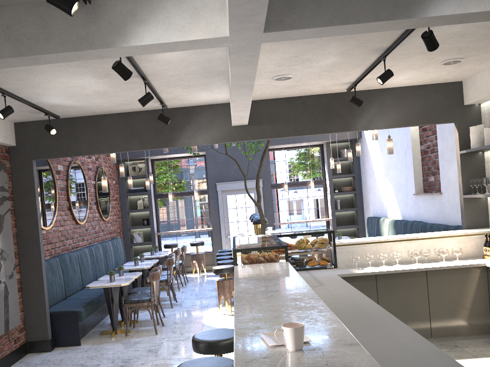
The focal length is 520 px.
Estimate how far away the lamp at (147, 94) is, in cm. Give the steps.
Opposite edges: (146, 81), (139, 103)
True span ≈ 21.7 cm
Span in pixels = √((146 − 139)² + (103 − 81)²) = 23 px
Distance = focal length × true span ÷ span in pixels = 520 × 21.7 ÷ 23 = 490.6 cm
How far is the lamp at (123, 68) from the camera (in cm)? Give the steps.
Opposite edges: (115, 61), (129, 78)
True span ≈ 16.6 cm
Span in pixels = √((129 − 115)² + (78 − 61)²) = 22 px
Distance = focal length × true span ÷ span in pixels = 520 × 16.6 ÷ 22 = 392.4 cm
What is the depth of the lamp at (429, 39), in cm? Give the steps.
Opposite edges: (425, 31), (435, 50)
True span ≈ 15.7 cm
Span in pixels = √((435 − 425)² + (50 − 31)²) = 21 px
Distance = focal length × true span ÷ span in pixels = 520 × 15.7 ÷ 21 = 388.8 cm
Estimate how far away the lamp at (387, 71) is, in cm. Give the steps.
Opposite edges: (386, 58), (378, 82)
True span ≈ 24.2 cm
Span in pixels = √((386 − 378)² + (82 − 58)²) = 25 px
Distance = focal length × true span ÷ span in pixels = 520 × 24.2 ÷ 25 = 503.4 cm
